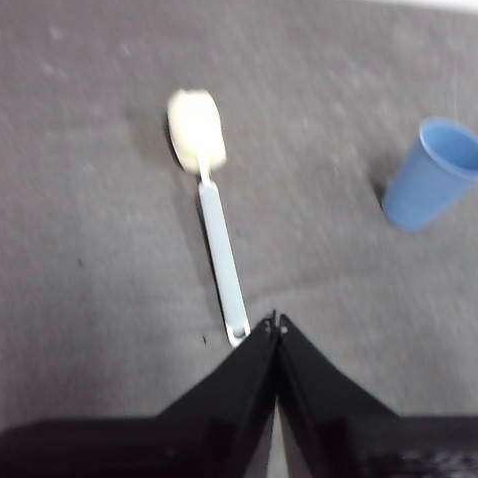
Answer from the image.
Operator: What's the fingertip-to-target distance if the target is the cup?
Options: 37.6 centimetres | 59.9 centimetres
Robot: 37.6 centimetres
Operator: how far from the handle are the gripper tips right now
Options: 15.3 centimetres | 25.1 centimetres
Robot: 25.1 centimetres
